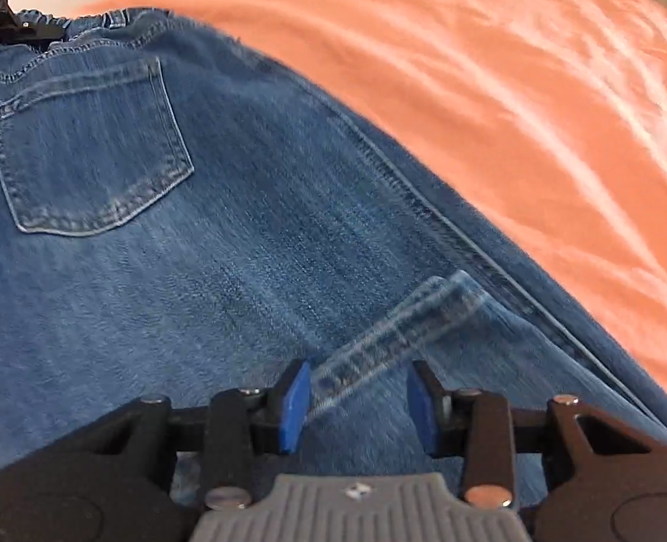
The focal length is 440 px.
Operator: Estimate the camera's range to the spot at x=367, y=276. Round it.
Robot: 0.20 meters.
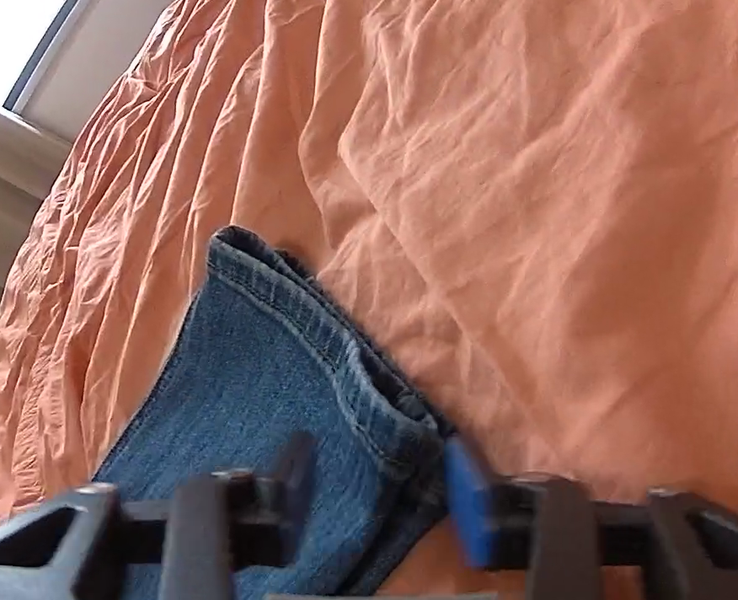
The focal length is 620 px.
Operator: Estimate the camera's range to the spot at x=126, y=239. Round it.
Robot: 0.43 meters.
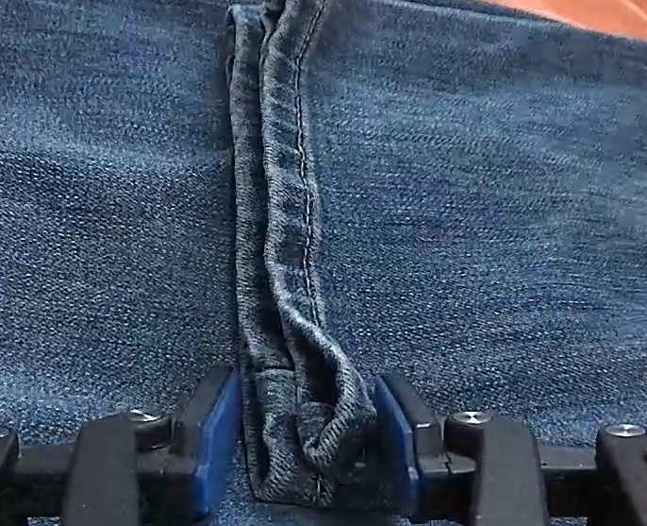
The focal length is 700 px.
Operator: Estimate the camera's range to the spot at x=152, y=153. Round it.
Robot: 0.18 meters.
